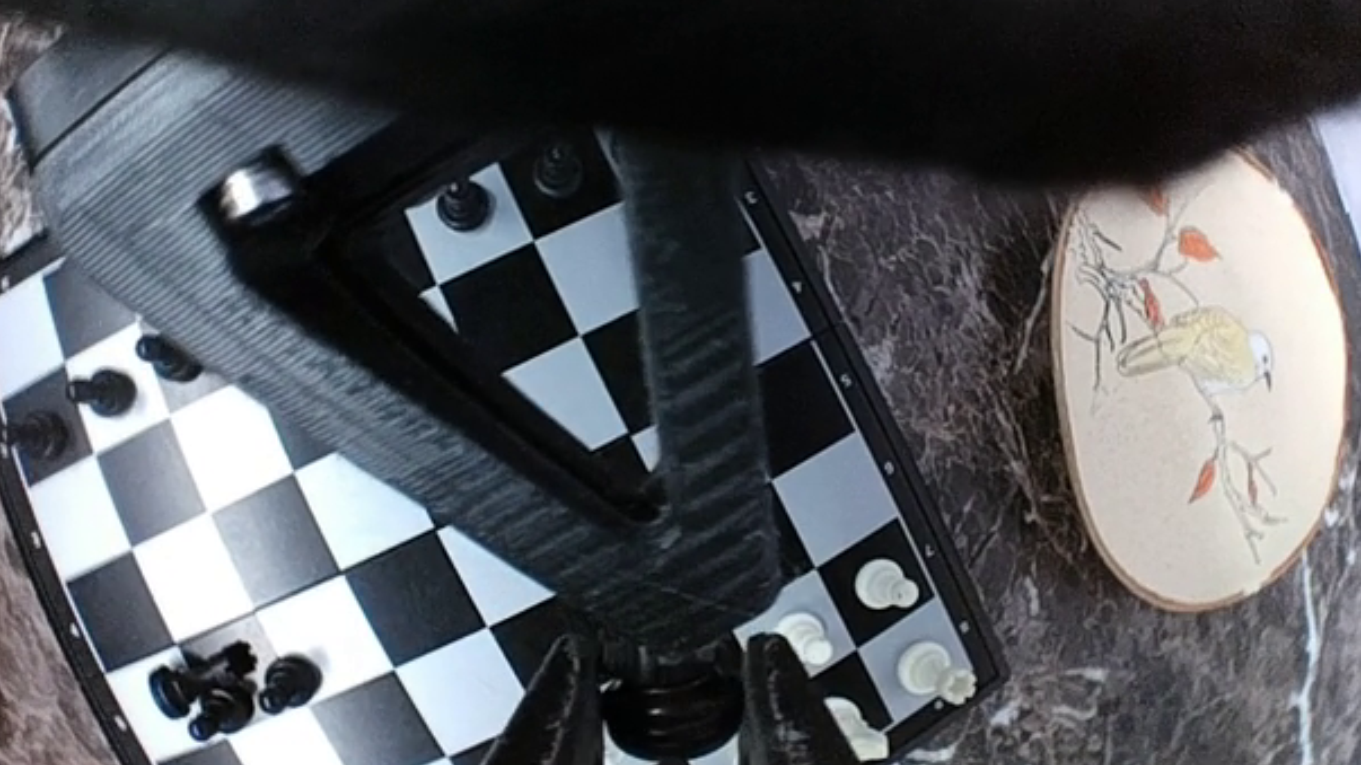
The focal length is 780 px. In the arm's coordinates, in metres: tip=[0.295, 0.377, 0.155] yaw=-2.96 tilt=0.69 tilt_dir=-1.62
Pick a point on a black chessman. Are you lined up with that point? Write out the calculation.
Black chessman: pixel (671, 698)
Spot straight below the gripper: (670, 669)
Gap right in the image: about -0.003 m
Gap up in the image: about 0.001 m
Image right, in the arm's axes = (cos(yaw), sin(yaw)) = (cos(-2.96), sin(-2.96)) = (-0.984, -0.181)
Image up, in the arm's axes = (-sin(yaw), cos(yaw)) = (0.181, -0.984)
Move = gap right * image right + gap up * image up = -0.003 * (-0.984, -0.181) + 0.001 * (0.181, -0.984) = (0.003, 0.000) m
New position = tip + move = (0.295, 0.377) + (0.003, 0.000) = (0.298, 0.377) m
Length of the move = sqrt(0.003^2 + 0.000^2) = 0.003 m
Lined up (within 0.02 m)? 0.003 < 0.02, so yes
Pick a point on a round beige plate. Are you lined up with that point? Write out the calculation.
Round beige plate: pixel (1197, 377)
Spot straight below the gripper: (670, 669)
Gap right in the image: about 0.246 m
Gap up in the image: about 0.048 m
Image right, in the arm's axes = (cos(yaw), sin(yaw)) = (cos(-2.96), sin(-2.96)) = (-0.984, -0.181)
Image up, in the arm's axes = (-sin(yaw), cos(yaw)) = (0.181, -0.984)
Move = gap right * image right + gap up * image up = 0.246 * (-0.984, -0.181) + 0.048 * (0.181, -0.984) = (-0.233, -0.092) m
New position = tip + move = (0.295, 0.377) + (-0.233, -0.092) = (0.062, 0.285) m
Length of the move = sqrt((-0.233)^2 + (-0.092)^2) = 0.251 m
Lined up (within 0.02 m)? 0.251 >= 0.02, so no
